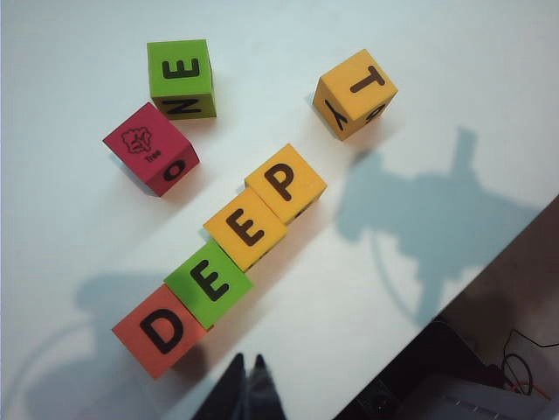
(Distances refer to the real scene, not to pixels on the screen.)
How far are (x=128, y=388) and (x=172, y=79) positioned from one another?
0.27 metres

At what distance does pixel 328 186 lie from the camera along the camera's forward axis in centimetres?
38.3

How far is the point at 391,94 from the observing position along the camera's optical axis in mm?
352

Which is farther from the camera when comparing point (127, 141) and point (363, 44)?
point (363, 44)

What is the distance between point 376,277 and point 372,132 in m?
0.14

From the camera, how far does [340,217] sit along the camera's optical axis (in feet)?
1.24

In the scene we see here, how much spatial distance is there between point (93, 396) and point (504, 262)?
1.19 metres

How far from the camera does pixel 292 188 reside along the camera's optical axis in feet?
1.08

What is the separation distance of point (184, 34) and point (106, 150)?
14.0 centimetres

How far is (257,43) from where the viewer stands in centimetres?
40.6

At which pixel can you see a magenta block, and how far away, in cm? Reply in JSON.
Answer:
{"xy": [150, 149], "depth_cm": 32.6}

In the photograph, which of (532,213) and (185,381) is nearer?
(185,381)

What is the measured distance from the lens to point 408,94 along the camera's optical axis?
0.41 metres

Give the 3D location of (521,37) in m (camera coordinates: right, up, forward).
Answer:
(0.253, 0.188, 0.430)

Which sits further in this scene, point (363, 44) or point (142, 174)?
point (363, 44)

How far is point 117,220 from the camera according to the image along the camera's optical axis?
363 mm

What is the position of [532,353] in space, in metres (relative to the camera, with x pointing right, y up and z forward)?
(0.719, -0.418, 1.166)

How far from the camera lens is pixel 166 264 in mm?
359
